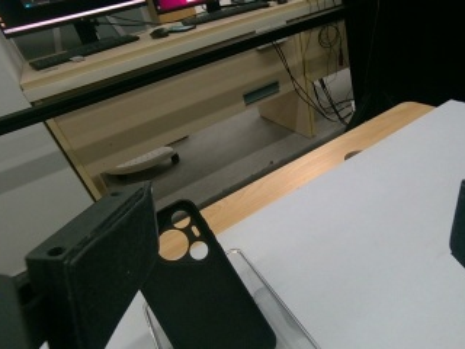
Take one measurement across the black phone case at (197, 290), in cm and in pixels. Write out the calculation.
True size: about 7.7 cm
Edge pixels: (156, 316), (233, 269)
Size in pixels = sqrt((233 - 156)^2 + (316 - 269)^2) = 90 px
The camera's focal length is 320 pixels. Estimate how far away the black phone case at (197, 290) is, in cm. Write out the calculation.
Distance = focal length * true size / size in pixels = 320 * 7.7 / 90 = 27.4 cm
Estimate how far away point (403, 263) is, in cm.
34.6
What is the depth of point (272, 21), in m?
1.385
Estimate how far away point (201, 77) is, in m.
1.388
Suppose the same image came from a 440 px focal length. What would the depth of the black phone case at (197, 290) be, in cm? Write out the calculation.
Distance = focal length * true size / size in pixels = 440 * 7.7 / 90 = 37.6 cm
